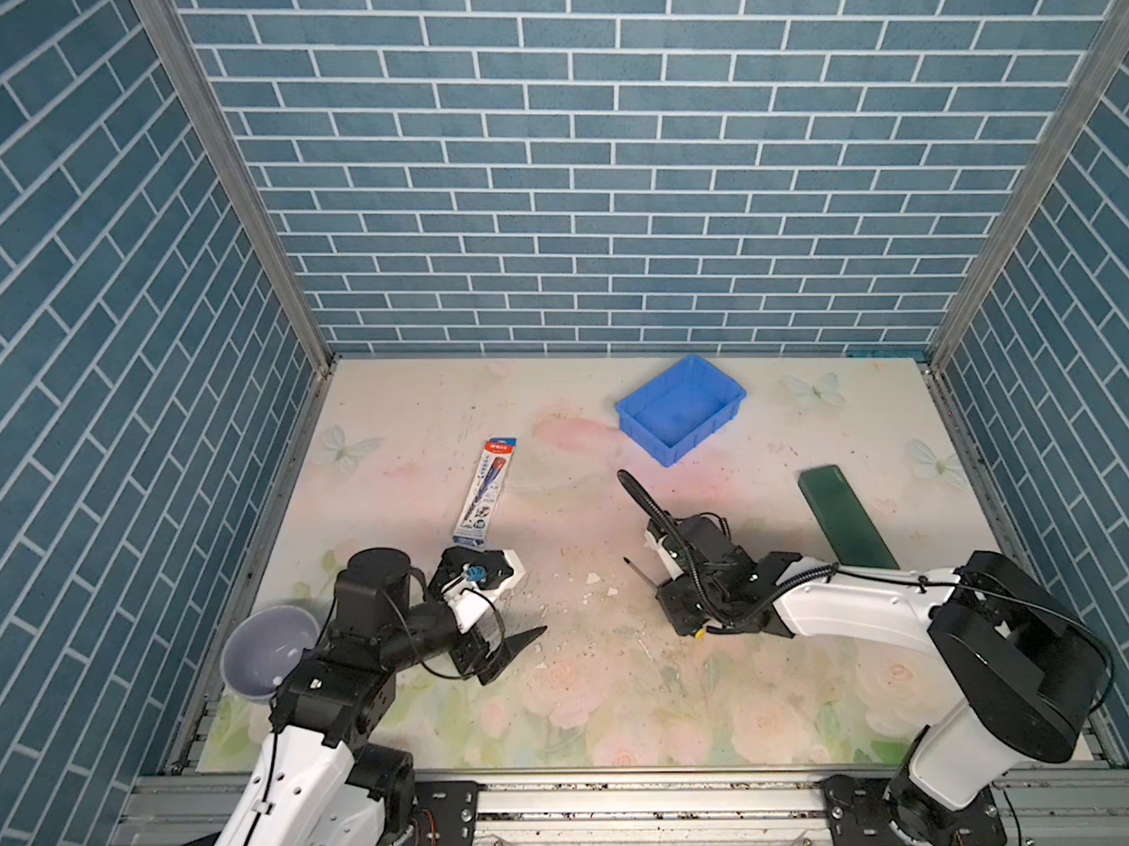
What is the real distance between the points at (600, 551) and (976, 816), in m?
0.560
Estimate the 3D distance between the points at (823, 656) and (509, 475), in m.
0.539
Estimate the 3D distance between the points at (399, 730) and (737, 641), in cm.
45.9
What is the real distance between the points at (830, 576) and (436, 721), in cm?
53.9
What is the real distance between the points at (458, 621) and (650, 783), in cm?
33.5
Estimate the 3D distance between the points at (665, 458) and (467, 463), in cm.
32.8
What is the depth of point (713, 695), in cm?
84.8
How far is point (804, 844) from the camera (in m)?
0.737
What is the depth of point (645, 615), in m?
0.917
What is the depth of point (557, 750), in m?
0.806
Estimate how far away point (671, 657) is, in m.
0.878
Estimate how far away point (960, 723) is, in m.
0.552
